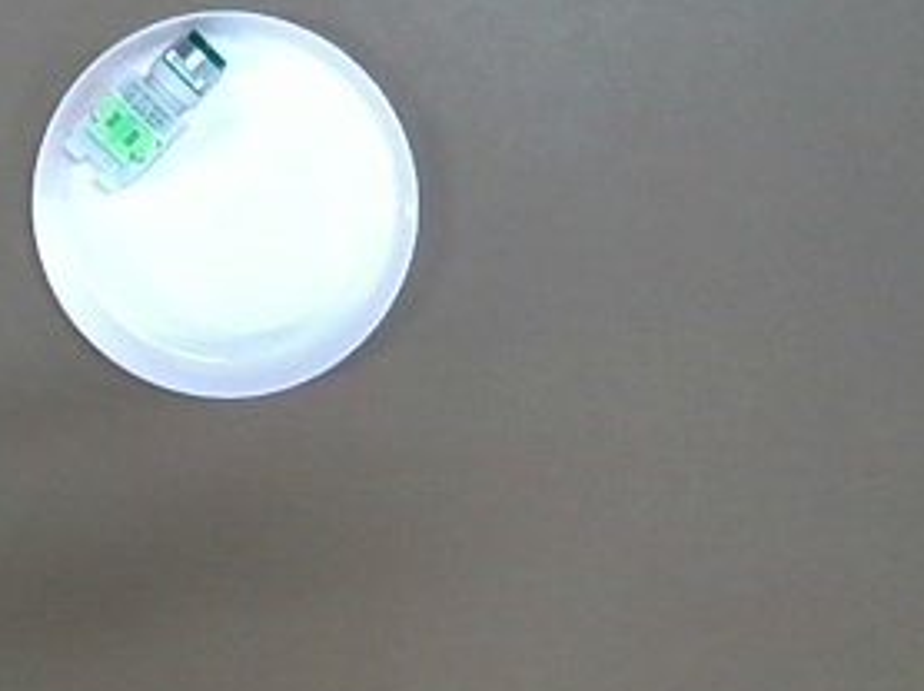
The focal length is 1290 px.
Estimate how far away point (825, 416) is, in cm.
64.4
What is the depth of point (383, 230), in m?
0.630
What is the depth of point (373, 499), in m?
0.650
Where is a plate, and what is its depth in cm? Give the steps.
Pixel: (240, 267)
Edges: (226, 11), (226, 396)
Span in pixels = 396 - 11 = 385 px
Actual span: about 18.6 cm
Distance = focal length * actual span / span in pixels = 1290 * 18.6 / 385 = 62.3 cm
